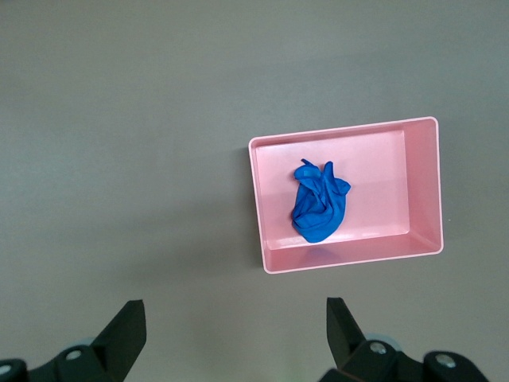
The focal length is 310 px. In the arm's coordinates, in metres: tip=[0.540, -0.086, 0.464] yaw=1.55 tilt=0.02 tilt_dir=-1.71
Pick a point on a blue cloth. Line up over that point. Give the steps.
Blue cloth: pixel (320, 202)
Spot straight below the gripper: (253, 195)
Gap right in the image ~ 0.128 m
Gap up in the image ~ -0.009 m
Image right, in the arm's axes = (cos(yaw), sin(yaw)) = (cos(1.55), sin(1.55)) = (0.021, 1.000)
Image up, in the arm's axes = (-sin(yaw), cos(yaw)) = (-1.000, 0.021)
Move = gap right * image right + gap up * image up = 0.128 * (0.021, 1.000) + (-0.009) * (-1.000, 0.021) = (0.012, 0.128) m
Goal = tip + move = (0.540, -0.086) + (0.012, 0.128) = (0.552, 0.042) m
Length of the move = sqrt(0.012**2 + 0.128**2) = 0.129 m
Lined up before moving (within 0.02 m)? 0.129 >= 0.02, so no
